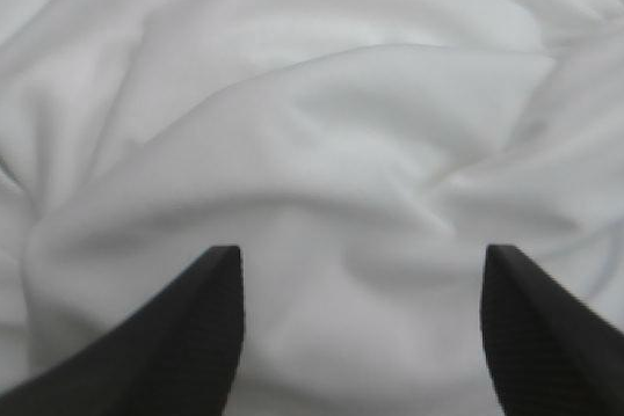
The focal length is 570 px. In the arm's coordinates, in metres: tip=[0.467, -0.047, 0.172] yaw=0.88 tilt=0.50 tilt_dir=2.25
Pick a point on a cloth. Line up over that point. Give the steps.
Cloth: at (176, 70)
Going straight down, the gripper lands at: (343, 258)
Offset right in the image ≈ -0.056 m
Offset up in the image ≈ 0.066 m
Image right, in the arm's axes = (cos(yaw), sin(yaw)) = (cos(0.88), sin(0.88)) = (0.637, 0.771)
Image up, in the arm's axes = (-sin(yaw), cos(yaw)) = (-0.771, 0.637)
Move = offset right × image right + offset up × image up = -0.056 × (0.637, 0.771) + 0.066 × (-0.771, 0.637) = (-0.087, -0.001) m
New position = tip + move = (0.467, -0.047) + (-0.087, -0.001) = (0.380, -0.048) m
Distance to move = √((-0.087)² + (-0.001)²) = 0.087 m
Lined up before the move (within 0.02 m)? 0.087 ≥ 0.02, so no
